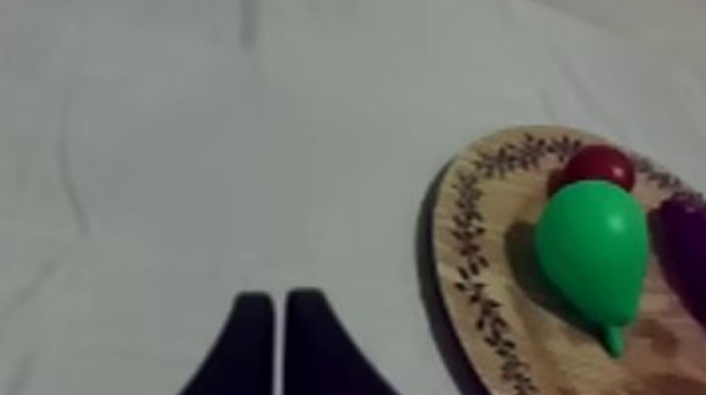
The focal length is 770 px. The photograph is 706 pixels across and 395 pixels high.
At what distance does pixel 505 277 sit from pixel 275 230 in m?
0.124

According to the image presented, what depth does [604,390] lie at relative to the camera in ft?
1.199

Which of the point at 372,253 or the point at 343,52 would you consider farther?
the point at 343,52

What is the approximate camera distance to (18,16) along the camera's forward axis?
433 mm

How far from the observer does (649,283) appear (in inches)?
17.44

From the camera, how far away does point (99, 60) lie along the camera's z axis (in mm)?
428

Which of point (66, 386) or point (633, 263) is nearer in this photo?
point (66, 386)

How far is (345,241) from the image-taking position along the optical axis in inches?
15.41

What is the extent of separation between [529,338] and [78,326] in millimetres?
216

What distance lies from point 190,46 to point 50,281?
0.204m

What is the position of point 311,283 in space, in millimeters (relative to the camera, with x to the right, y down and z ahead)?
(-20, 41, 365)

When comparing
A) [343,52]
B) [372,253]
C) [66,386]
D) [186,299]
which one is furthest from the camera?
[343,52]

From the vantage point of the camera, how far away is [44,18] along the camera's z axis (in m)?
0.440

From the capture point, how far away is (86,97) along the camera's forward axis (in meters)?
0.403

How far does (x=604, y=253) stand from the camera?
0.370 m

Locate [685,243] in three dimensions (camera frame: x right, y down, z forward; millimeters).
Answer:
(207, 29, 444)

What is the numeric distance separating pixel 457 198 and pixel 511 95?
0.522 ft

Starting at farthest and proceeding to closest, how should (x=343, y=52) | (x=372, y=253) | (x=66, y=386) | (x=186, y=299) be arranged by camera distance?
(x=343, y=52) → (x=372, y=253) → (x=186, y=299) → (x=66, y=386)

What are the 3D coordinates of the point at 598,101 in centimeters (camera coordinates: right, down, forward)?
(20.2, -7.7, 60.1)

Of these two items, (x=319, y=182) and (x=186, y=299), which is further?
(x=319, y=182)

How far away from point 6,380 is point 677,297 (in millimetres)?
374

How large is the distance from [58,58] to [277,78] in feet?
0.448

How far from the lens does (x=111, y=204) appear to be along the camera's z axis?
1.179 feet
